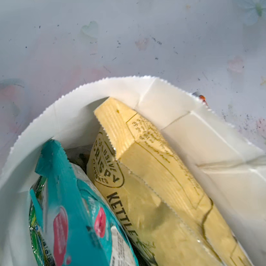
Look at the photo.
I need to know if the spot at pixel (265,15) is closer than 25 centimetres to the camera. No
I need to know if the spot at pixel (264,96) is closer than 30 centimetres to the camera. No
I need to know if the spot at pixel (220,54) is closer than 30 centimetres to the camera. No
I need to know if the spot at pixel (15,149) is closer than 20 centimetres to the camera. Yes
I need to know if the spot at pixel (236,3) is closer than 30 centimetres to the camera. No
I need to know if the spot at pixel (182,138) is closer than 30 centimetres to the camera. Yes
